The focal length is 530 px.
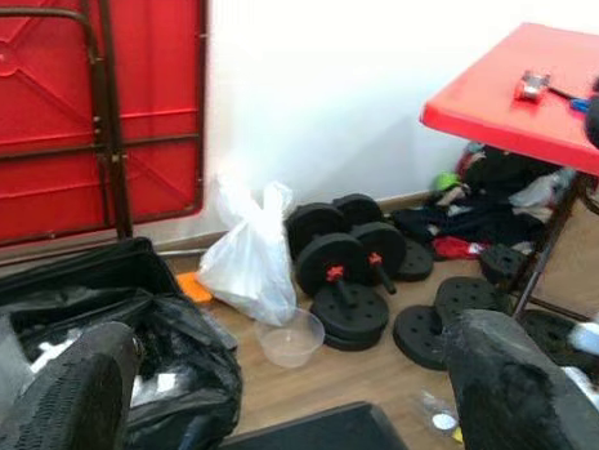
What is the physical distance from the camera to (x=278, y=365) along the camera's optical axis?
4.112 feet

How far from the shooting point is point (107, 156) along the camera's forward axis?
1.160 m

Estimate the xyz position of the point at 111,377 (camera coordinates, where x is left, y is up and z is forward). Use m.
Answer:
(0.032, -0.026, 0.084)

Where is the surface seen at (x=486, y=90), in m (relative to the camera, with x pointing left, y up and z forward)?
(-0.308, 0.221, 0.892)

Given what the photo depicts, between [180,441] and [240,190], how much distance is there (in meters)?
0.703

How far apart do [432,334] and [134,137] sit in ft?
2.951

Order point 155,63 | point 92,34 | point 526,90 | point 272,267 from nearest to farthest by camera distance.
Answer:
point 526,90 < point 92,34 < point 155,63 < point 272,267

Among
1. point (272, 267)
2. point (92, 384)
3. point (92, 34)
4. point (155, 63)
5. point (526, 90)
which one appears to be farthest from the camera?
point (272, 267)

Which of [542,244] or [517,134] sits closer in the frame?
[517,134]

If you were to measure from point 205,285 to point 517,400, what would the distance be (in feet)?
4.362

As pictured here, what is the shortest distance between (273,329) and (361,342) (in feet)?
0.745

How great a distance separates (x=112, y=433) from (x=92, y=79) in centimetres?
114.2

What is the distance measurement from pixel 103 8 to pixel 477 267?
1320 mm

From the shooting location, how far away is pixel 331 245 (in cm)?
138.2

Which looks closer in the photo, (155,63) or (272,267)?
(155,63)

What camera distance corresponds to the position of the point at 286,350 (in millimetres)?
1288

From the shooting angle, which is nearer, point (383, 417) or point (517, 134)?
point (517, 134)

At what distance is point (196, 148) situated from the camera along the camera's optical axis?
1.320 metres

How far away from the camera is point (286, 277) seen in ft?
4.444

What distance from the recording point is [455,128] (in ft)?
2.643

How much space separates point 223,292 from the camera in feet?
4.460

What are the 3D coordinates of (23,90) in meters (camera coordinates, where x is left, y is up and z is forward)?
(0.572, 0.279, 1.049)

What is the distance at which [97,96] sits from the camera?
1103 millimetres
